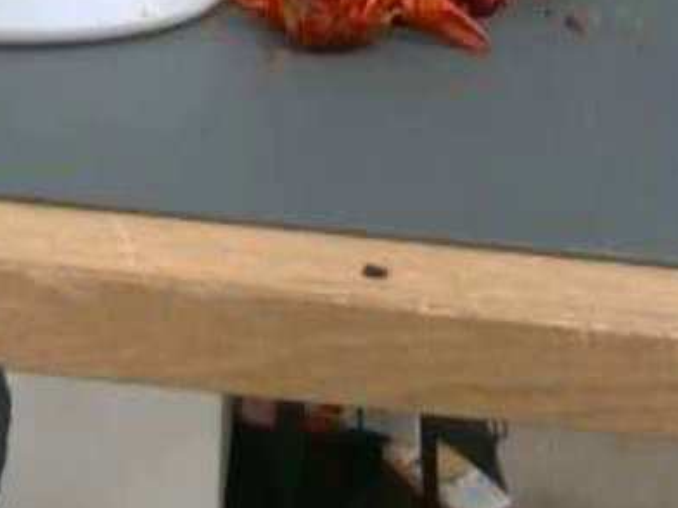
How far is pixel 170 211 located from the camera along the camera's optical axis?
0.201 metres

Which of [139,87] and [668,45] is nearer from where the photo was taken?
[139,87]

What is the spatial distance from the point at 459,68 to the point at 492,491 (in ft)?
3.348

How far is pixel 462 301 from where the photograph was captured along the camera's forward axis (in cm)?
18.8

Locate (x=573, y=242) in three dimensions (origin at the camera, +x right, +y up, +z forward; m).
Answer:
(0.059, 0.002, 0.216)

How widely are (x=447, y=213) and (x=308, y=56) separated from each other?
4.46 inches

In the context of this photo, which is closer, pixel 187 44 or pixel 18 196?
pixel 18 196

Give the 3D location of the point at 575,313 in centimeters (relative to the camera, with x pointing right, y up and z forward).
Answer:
(5.2, -1.0, 19.1)

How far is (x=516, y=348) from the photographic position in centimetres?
18.7

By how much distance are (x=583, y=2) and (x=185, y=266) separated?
33.5 centimetres

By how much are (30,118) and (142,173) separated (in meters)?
0.043

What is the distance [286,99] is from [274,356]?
0.107 m

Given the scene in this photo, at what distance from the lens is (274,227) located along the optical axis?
8.02 inches

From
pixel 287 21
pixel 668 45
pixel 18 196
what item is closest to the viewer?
pixel 18 196

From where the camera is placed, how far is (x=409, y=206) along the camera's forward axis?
220mm

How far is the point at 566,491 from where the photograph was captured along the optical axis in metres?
1.476

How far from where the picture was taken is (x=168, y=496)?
3.422 ft

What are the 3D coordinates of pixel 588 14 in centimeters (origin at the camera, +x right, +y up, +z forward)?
(12.5, 9.0, 43.4)

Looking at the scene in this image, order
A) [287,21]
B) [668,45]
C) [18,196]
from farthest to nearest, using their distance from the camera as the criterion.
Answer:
1. [668,45]
2. [287,21]
3. [18,196]

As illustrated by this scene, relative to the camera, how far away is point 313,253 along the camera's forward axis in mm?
197

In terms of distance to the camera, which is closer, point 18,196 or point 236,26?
point 18,196

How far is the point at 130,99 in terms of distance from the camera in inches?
10.19
